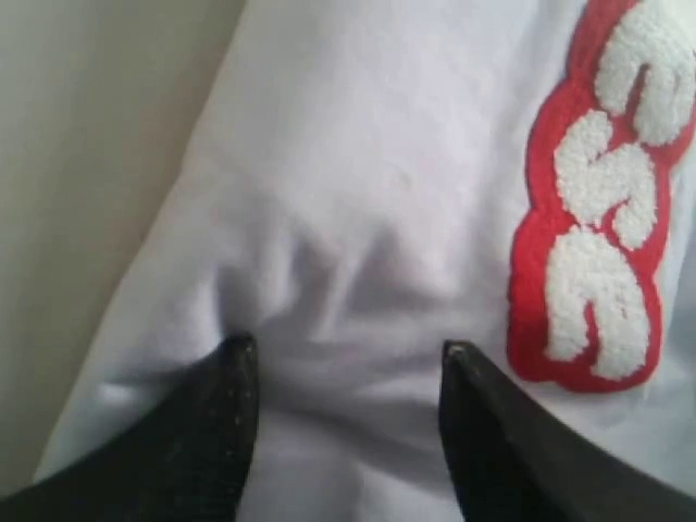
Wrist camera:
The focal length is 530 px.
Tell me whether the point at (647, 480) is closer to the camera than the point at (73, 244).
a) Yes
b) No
a) Yes
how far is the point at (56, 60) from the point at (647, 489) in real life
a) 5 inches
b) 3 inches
a) 5 inches
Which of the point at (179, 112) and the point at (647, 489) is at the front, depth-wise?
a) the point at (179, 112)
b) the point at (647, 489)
b) the point at (647, 489)
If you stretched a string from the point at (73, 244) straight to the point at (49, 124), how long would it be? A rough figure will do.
1 inch
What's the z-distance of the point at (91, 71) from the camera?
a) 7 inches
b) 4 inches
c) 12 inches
b) 4 inches
